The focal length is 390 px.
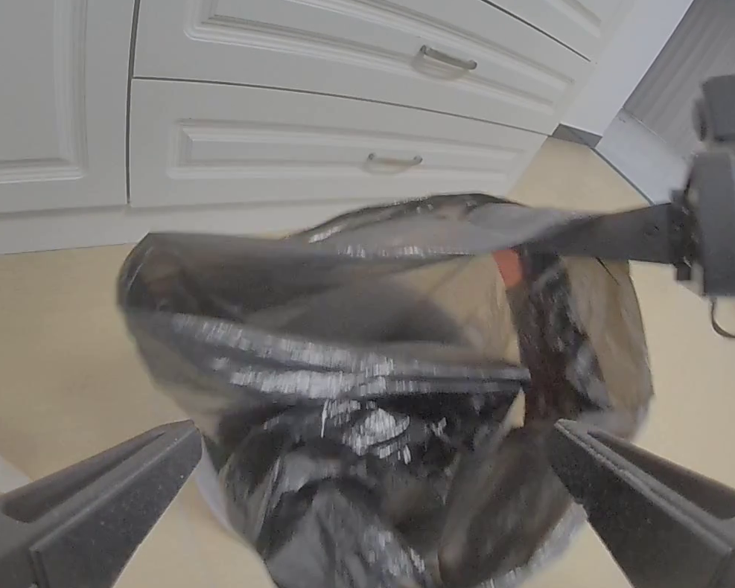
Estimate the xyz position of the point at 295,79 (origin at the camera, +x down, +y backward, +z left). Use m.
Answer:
(-0.255, -0.414, 0.088)

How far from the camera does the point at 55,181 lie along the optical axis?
366 mm

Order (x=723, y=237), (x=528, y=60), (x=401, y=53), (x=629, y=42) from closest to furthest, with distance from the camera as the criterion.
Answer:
(x=723, y=237) < (x=401, y=53) < (x=528, y=60) < (x=629, y=42)

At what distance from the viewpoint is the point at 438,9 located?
407 millimetres

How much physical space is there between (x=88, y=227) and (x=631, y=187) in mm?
2439

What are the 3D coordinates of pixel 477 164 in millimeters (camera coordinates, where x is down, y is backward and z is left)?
(-259, -738, -225)

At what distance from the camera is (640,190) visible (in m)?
1.934

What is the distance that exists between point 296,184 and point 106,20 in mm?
341

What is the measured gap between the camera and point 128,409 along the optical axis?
0.387 m

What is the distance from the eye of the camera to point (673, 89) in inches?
148.67

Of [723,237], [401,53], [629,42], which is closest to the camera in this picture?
[723,237]

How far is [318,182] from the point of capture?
1.906 feet

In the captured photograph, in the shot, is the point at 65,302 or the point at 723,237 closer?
the point at 723,237

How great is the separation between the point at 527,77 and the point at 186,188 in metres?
0.587

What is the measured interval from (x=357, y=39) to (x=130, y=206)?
364mm

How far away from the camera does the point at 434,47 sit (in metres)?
0.457

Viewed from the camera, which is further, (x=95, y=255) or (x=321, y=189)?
(x=321, y=189)

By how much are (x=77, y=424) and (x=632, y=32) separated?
93.67 inches

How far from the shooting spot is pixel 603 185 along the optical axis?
166.6cm

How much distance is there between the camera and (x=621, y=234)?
5.71 inches

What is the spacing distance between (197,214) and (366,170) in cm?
27.3

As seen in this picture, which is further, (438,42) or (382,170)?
(382,170)

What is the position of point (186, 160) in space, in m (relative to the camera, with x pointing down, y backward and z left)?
(-0.163, -0.440, 0.230)
